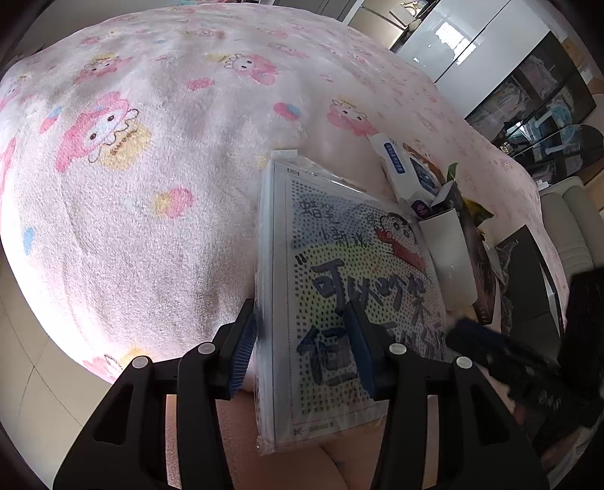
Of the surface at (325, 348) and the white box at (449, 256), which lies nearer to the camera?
The surface at (325, 348)
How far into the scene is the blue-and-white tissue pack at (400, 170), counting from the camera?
Around 21.3cm
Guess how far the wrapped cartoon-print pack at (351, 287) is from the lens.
Around 13.3cm
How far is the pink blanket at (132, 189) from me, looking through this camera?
Around 11.0cm
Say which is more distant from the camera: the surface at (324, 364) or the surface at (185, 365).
The surface at (324, 364)
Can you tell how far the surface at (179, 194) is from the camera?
Around 12.1cm
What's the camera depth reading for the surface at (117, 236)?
Around 9.9cm
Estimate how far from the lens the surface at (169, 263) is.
Around 10.7cm
